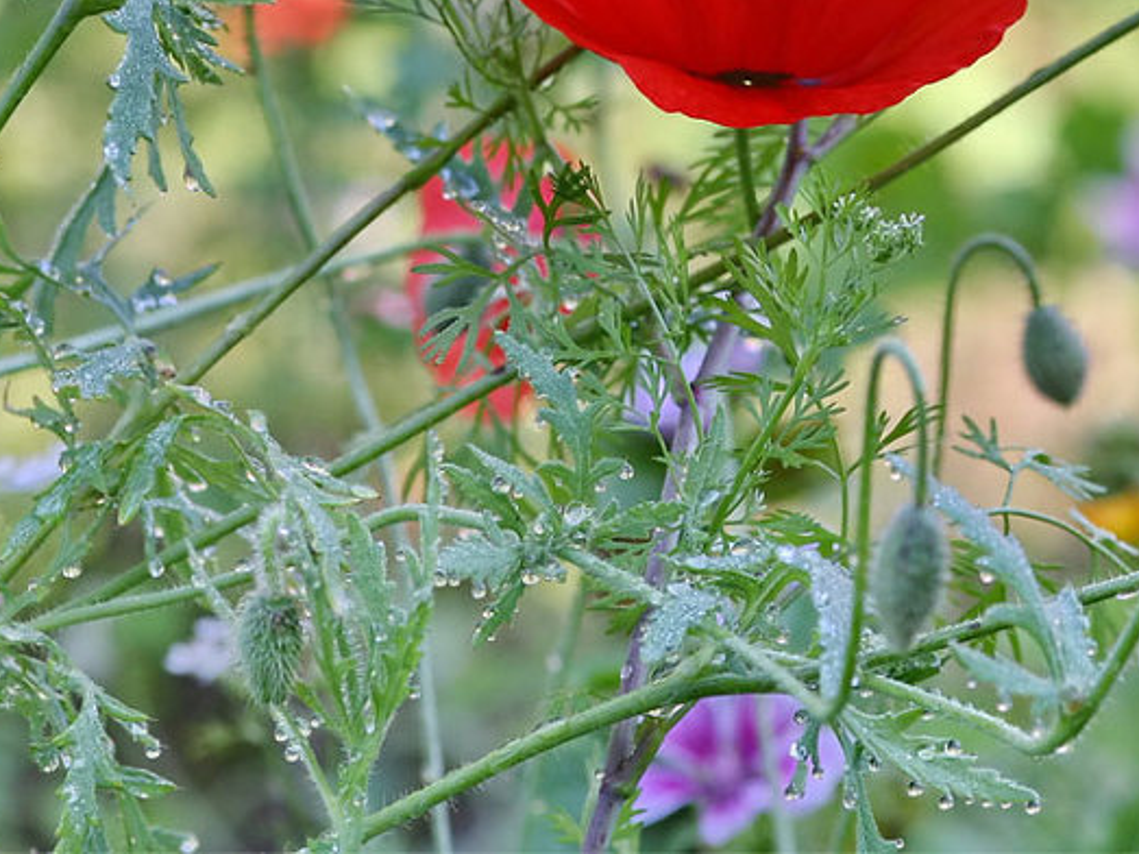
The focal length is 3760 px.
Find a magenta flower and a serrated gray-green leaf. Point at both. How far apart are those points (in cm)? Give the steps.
Magenta flower: pixel (735, 765), depth ≈ 61.8 cm
Serrated gray-green leaf: pixel (136, 79), depth ≈ 42.2 cm
Difference in the image plane ≈ 13.7 cm
Depth difference = 61.8 − 42.2 = 19.6 cm
Straight-line distance = √(difference in the image plane² + depth difference²) = √(13.7² + 19.6²) = 23.9 cm
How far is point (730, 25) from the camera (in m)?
0.473
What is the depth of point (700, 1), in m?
0.472
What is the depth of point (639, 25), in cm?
46.6
